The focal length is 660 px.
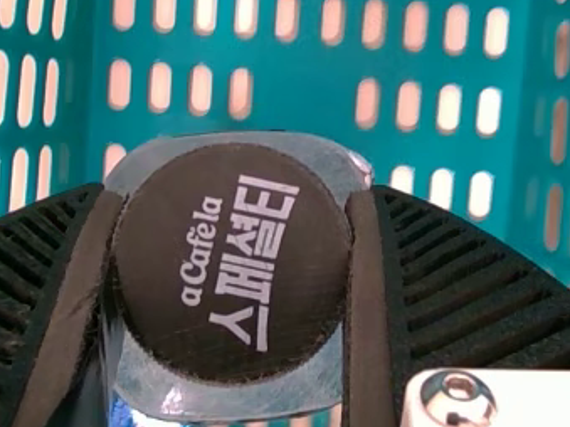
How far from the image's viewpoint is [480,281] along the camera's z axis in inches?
3.77

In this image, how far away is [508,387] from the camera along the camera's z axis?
2.74 inches

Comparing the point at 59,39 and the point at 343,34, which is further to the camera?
the point at 343,34

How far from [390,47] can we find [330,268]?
20.0cm

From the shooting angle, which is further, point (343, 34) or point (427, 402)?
point (343, 34)

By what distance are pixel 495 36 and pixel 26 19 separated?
19.4 centimetres

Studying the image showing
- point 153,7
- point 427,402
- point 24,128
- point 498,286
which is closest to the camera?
point 427,402

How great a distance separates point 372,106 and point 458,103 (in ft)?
0.125

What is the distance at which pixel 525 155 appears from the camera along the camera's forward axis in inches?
11.13

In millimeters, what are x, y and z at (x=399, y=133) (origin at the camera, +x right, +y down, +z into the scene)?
(51, -36, 290)

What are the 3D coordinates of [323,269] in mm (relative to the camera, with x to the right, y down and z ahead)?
(6, 9, 104)

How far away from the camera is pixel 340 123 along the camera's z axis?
0.289 metres

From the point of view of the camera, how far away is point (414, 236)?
0.109m

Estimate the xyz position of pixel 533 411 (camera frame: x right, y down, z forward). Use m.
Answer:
(0.025, 0.020, 0.067)

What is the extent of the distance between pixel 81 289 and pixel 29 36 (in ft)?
0.549

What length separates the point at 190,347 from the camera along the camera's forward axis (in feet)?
0.339

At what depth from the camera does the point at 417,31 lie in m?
0.282

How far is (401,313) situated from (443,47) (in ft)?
0.718

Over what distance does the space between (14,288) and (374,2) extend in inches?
8.94

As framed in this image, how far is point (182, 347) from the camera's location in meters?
0.103

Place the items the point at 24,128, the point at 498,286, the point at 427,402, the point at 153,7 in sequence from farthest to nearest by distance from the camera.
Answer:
1. the point at 153,7
2. the point at 24,128
3. the point at 498,286
4. the point at 427,402

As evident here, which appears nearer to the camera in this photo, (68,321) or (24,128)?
(68,321)

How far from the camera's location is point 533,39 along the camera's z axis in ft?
0.910
